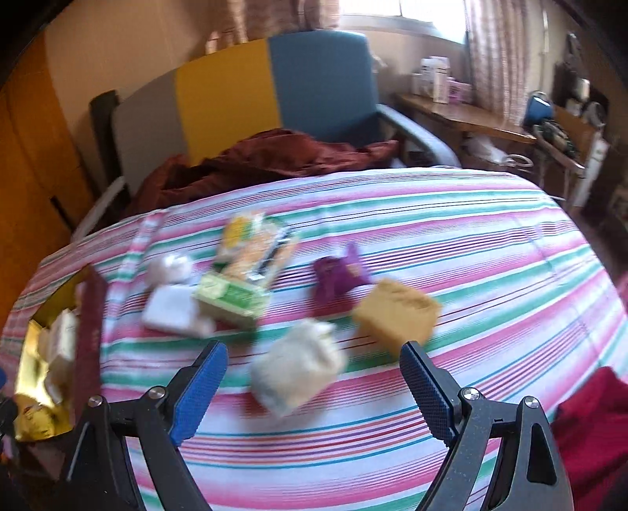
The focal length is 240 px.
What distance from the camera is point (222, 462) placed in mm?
149

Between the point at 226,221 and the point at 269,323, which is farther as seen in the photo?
the point at 226,221

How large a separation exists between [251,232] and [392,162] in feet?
1.39

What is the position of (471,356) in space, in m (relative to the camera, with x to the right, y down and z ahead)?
(0.151, 0.077, 0.185)

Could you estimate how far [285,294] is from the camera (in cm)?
25.8

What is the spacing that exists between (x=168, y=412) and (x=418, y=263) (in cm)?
27.3

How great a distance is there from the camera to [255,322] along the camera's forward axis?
217 millimetres

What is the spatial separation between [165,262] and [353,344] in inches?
9.33

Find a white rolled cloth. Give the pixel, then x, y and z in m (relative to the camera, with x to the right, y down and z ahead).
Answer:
(296, 373), at (-0.011, 0.069, 0.163)

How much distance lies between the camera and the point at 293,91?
2.193 ft

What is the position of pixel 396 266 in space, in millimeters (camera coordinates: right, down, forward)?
(96, -10, 265)

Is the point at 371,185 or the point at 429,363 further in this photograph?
the point at 371,185

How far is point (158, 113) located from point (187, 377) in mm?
1039

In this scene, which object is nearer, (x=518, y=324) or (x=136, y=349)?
(x=518, y=324)

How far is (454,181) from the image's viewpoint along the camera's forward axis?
368 millimetres

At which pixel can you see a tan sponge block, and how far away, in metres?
[394,314], 0.193 metres

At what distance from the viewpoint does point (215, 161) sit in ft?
1.57

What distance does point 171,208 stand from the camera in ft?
1.36

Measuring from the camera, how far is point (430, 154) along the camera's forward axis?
1.646 ft
